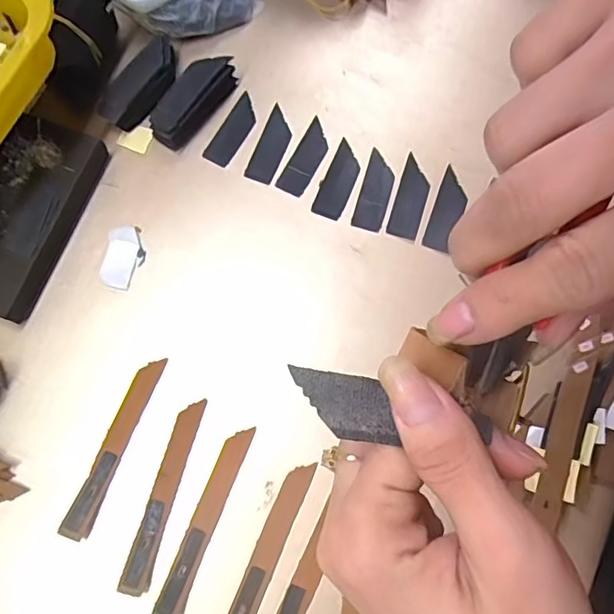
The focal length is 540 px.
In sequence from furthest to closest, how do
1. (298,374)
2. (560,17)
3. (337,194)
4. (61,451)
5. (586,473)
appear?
1. (337,194)
2. (61,451)
3. (586,473)
4. (298,374)
5. (560,17)

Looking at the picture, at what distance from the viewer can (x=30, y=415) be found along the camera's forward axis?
38.6 cm

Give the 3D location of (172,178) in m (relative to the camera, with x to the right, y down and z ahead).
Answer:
(-0.107, -0.102, 0.435)

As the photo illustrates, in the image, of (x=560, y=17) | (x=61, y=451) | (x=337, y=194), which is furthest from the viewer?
(x=337, y=194)

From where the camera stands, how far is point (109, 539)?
0.357 metres

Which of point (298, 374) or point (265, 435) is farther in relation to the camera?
point (265, 435)

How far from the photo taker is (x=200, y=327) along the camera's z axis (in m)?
0.396

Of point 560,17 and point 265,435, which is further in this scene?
point 265,435

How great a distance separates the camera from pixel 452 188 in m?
0.414

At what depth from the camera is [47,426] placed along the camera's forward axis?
15.09 inches

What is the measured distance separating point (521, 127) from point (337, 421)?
96 mm

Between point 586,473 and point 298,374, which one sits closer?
point 298,374

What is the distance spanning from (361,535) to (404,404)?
0.038m

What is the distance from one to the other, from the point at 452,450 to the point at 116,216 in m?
0.354

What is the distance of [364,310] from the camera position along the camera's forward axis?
0.391 metres

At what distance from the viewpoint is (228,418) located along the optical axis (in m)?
0.376

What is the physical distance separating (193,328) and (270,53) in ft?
0.794

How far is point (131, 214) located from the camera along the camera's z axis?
16.82 inches

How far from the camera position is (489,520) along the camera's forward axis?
0.139 m

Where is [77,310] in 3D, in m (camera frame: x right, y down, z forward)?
(-0.171, 0.002, 0.407)

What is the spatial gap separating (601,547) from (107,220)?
41.4 centimetres

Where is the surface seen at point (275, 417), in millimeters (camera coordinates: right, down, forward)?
(-22, 76, 376)

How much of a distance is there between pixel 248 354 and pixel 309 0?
1.021ft
